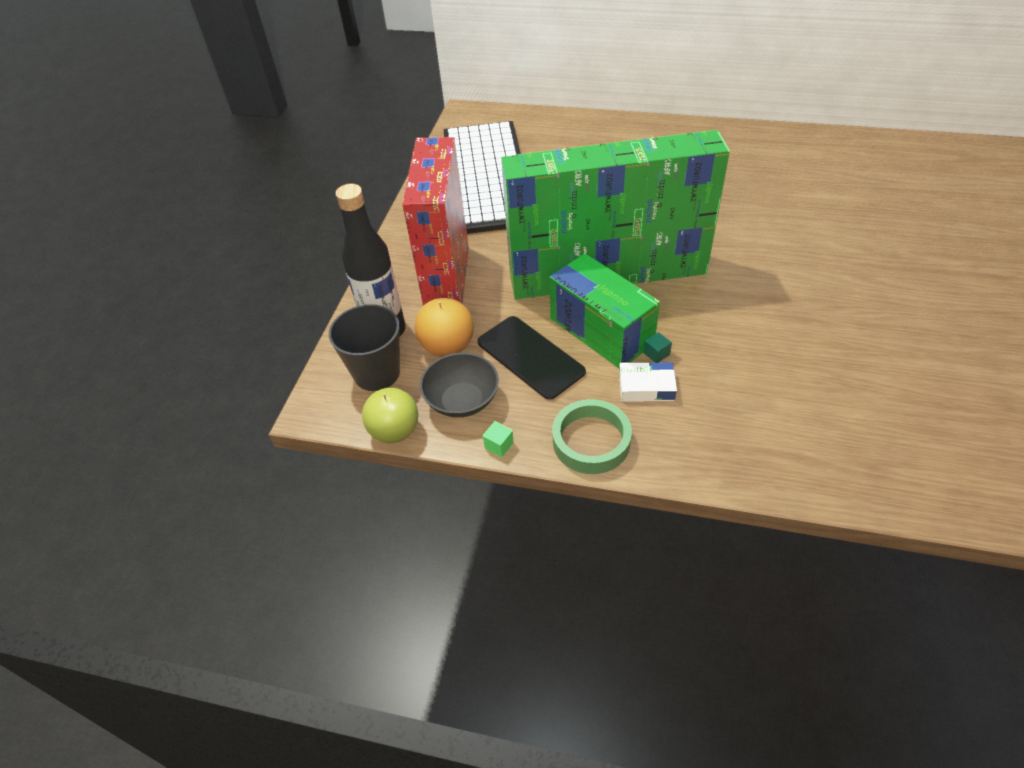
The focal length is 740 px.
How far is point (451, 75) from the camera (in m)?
1.427
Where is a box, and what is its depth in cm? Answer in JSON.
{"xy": [603, 309], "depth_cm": 94.6}
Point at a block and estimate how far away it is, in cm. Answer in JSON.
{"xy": [657, 347], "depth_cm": 97.3}
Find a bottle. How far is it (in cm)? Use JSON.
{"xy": [366, 256], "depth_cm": 93.1}
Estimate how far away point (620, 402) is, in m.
0.950
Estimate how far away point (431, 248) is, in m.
0.979
